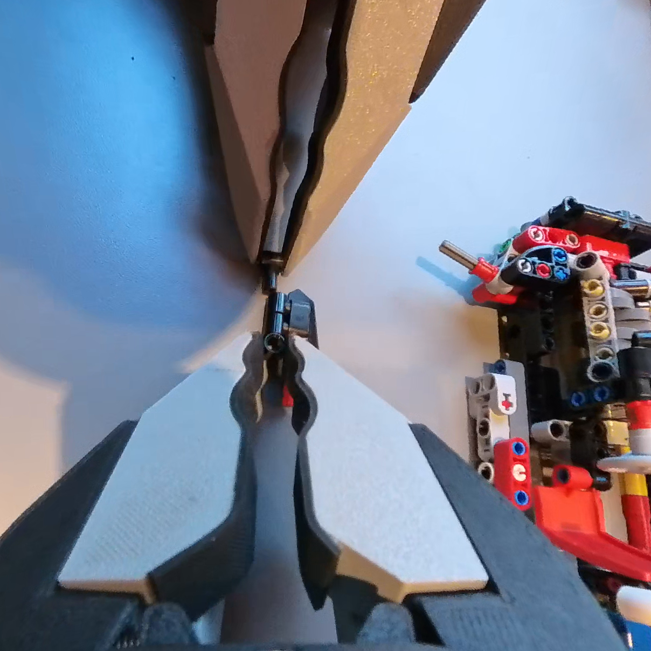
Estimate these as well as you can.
Now find how far the small black connector seen at column 289, row 314 is from point column 236, row 342.
[a] 7.2cm
[b] 14.9cm
[c] 3.5cm
-> [c]
Estimate how far from the lens the small black connector seen at column 289, row 314 is.
[a] 15.6cm
[b] 62.6cm
[c] 31.3cm
-> [a]
Between point column 241, row 490 and point column 27, row 309, how much farther out is the latter?
[a] 5.9cm
[b] 2.8cm
-> [a]
How far does the camera sit from point column 174, row 364?
[a] 8.9cm
[b] 14.2cm
-> [b]
Depth to point column 54, row 496, please.
[a] 6.8cm
[b] 4.9cm
-> [a]
